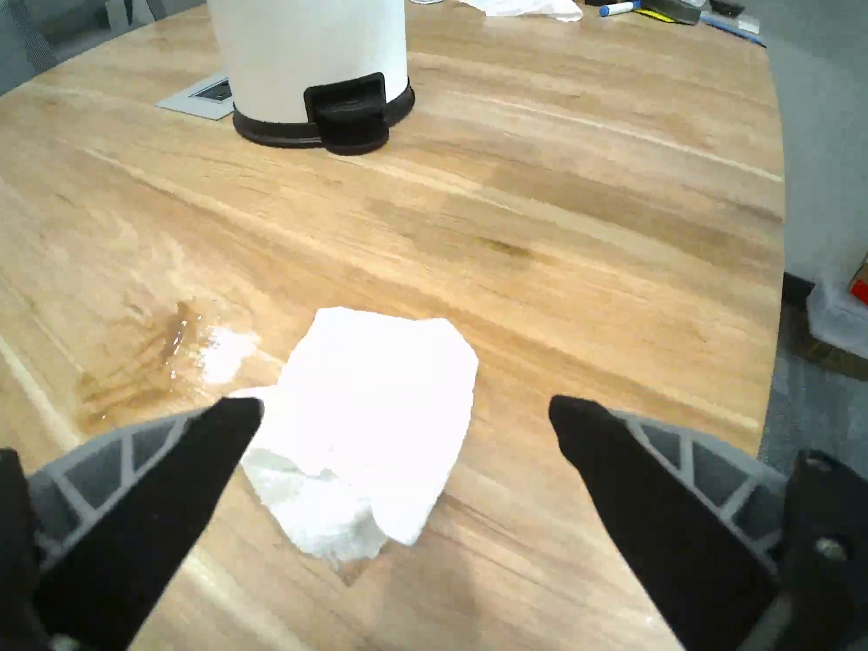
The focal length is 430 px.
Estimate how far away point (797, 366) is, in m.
1.011
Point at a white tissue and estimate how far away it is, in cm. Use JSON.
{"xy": [351, 455], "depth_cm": 15.9}
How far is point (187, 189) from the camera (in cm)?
32.8
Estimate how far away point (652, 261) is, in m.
0.251
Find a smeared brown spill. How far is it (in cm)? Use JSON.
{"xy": [144, 376], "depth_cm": 20.7}
